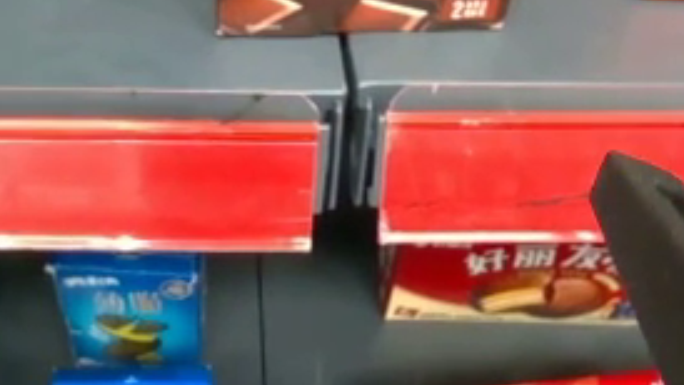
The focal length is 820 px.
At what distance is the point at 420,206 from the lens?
0.241 m

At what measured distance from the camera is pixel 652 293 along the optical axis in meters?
0.115

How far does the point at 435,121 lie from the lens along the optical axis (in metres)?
0.228

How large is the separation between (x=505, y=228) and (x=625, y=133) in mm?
42

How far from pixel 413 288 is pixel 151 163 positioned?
1.292 ft

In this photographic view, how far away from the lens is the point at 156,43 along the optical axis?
0.238m

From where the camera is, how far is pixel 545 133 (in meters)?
0.233

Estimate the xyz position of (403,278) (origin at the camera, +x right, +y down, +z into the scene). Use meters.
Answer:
(0.040, 0.061, 0.587)

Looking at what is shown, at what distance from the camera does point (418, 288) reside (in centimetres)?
59.5

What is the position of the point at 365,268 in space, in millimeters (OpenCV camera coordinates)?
(15, 58, 629)

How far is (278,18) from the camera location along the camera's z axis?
0.783 feet

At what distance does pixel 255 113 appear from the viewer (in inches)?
8.94

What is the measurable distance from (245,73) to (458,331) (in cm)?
41.3

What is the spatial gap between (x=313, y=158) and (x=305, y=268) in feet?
1.316

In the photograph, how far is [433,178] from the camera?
23.6 centimetres

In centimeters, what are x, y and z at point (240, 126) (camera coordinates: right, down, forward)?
(-2.8, -1.8, 22.2)

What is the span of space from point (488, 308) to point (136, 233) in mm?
418

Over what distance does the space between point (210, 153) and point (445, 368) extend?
15.91 inches
